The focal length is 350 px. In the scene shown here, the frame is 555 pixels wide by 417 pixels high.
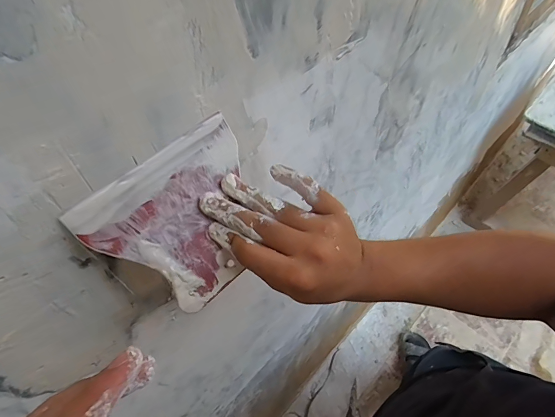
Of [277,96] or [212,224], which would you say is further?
[277,96]

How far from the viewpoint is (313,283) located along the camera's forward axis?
0.772 ft

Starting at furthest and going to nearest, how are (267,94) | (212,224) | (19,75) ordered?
1. (267,94)
2. (212,224)
3. (19,75)

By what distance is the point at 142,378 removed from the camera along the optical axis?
155mm

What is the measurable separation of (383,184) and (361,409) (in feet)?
2.82

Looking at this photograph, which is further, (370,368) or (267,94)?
(370,368)

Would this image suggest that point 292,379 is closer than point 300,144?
No

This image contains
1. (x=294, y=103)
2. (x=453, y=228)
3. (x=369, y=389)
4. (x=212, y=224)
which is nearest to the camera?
(x=212, y=224)

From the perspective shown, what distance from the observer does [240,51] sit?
253mm

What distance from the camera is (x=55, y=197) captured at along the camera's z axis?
0.695 ft

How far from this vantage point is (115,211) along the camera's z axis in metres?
0.23

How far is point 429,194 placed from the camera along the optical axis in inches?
39.36

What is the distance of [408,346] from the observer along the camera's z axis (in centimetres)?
114.7

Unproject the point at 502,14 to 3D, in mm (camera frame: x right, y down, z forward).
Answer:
(417, -355, 642)

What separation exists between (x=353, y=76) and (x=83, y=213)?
284mm

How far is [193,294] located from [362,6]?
28.5 cm

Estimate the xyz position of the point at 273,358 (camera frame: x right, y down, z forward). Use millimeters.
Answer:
(-6, 306, 704)

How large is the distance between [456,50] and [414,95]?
116 millimetres

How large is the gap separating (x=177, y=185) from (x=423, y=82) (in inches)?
16.91

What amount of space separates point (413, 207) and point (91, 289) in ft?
2.83

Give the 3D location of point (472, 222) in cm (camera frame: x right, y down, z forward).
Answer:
(80.8, 6.1, 139.2)

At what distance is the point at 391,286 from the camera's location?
0.889 feet

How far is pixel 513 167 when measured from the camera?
62.58 inches
